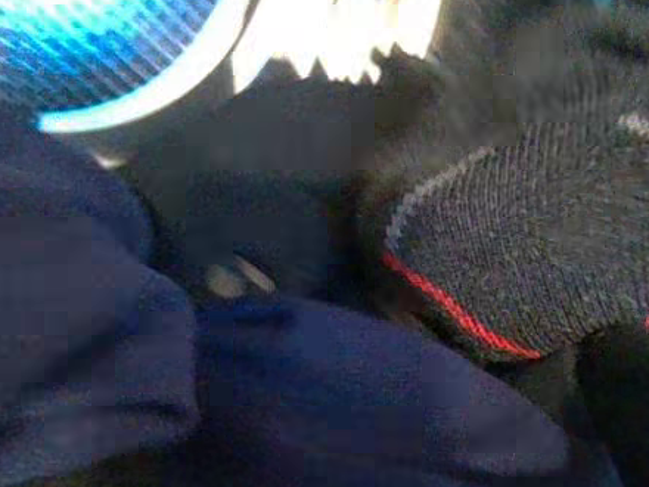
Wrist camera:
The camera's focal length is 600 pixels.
[request] Which of these two is further from the camera: point <242, 9>, point <639, 195>?
[reply] Point <242, 9>
[request] Depth reading at point <294, 332>?
[reply] 0.096 m
[request] ok so point <21, 408> and the navy garment near <300, 450>, which one is further away from the camera in this shot
[reply] The navy garment near <300, 450>
[request] Could you check if point <96, 322> is closer to the camera than 0.05 m?
[reply] Nope
[request] What's the length of the vector from the navy garment near <300, 450> to point <21, 408>?
[reply] 0.038 m
[request] Compute the depth of point <382, 444> in camera coordinates.
[reply] 0.085 m
[request] Need depth of point <406, 369> from the camera.
[reply] 0.091 m
